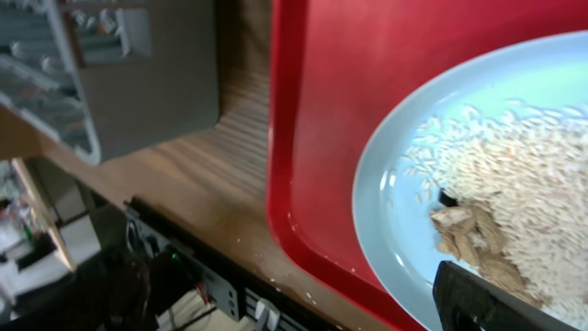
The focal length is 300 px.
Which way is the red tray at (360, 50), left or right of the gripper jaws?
To line up with the red tray at (360, 50), the gripper must shift right.

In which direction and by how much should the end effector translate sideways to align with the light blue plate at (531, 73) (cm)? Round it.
Taken left-right from the claw, the light blue plate at (531, 73) is located 10 centimeters to the right.

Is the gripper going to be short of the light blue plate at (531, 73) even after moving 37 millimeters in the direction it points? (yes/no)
Yes.

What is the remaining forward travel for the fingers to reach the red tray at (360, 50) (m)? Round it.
The forward offset of the red tray at (360, 50) from the gripper's fingertips along the gripper's pointing direction is 0.11 meters.

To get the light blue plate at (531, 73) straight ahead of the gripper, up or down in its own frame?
To aim directly at the light blue plate at (531, 73), the end effector must shift, in its own frame, up.

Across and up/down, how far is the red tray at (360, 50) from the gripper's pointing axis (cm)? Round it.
The alignment correction needed for the red tray at (360, 50) in the tool frame is 4 centimeters to the right and 6 centimeters up.

